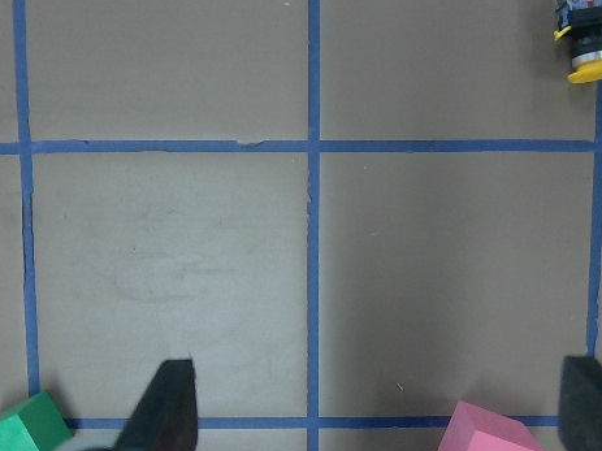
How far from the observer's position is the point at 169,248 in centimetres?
51.8

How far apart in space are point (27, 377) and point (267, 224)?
0.803 ft

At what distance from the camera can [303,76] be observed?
0.499 meters

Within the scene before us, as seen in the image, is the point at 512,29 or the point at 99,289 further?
the point at 99,289

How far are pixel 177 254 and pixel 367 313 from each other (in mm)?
168

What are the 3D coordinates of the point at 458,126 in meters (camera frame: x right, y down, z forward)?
(0.130, -0.082, 0.498)

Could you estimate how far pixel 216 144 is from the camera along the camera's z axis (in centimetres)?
50.7

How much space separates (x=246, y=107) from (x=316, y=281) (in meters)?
0.156

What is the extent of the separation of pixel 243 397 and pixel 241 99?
0.253 metres

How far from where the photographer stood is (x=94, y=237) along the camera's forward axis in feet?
1.704

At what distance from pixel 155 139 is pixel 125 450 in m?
0.423

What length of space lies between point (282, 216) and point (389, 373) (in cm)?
16.3

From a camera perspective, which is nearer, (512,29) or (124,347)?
(512,29)

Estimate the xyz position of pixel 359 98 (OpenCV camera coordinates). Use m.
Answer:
(0.048, -0.105, 0.499)

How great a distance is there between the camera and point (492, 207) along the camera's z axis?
1.650ft

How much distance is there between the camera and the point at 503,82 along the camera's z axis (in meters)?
0.493

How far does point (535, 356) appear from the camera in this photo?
0.513 meters

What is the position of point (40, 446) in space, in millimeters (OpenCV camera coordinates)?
(-208, 177, 499)

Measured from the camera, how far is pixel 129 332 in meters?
0.526

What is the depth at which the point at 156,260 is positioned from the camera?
1.704 feet
